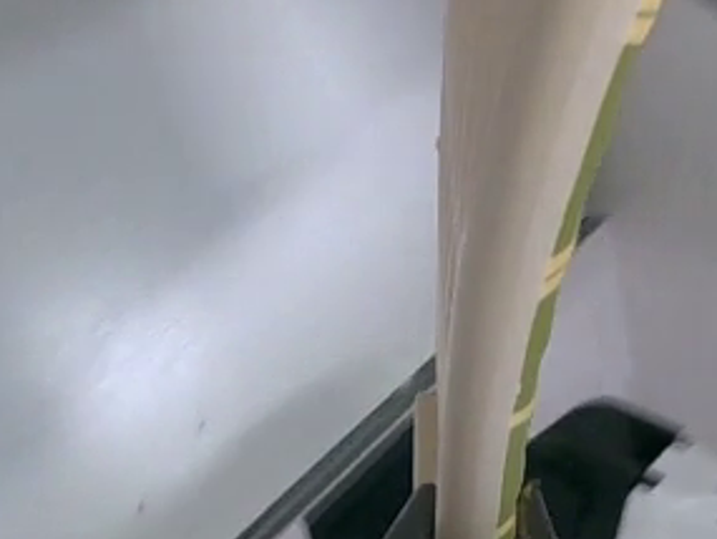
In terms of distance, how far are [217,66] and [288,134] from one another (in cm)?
5.1

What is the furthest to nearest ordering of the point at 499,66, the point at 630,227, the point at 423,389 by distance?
the point at 630,227
the point at 423,389
the point at 499,66

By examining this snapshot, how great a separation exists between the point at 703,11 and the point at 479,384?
639mm

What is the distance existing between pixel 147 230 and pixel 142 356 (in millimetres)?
52

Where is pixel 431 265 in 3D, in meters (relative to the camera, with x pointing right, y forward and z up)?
(0.045, 0.598, 0.002)

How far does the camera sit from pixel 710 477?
1.548 feet

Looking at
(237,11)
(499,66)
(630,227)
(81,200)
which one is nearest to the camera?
(499,66)

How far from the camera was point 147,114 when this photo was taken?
0.436 meters

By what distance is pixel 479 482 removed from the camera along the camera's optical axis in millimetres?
103

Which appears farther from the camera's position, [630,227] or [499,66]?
[630,227]

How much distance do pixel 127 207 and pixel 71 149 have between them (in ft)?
0.105

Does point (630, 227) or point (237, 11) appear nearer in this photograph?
point (237, 11)

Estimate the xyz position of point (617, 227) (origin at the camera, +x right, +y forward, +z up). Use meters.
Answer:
(0.206, 0.772, 0.033)

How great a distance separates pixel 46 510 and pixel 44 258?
9.6 cm

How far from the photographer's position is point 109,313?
16.50 inches

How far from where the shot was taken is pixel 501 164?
0.269 feet

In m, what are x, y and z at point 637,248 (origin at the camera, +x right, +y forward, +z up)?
(0.222, 0.770, 0.018)

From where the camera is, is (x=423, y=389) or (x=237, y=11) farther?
(x=423, y=389)

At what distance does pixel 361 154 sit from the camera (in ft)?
1.785

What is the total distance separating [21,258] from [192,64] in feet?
0.390

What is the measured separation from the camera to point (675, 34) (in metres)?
0.682

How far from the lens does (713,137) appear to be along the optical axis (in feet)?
2.285

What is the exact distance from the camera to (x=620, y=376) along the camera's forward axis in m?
0.801
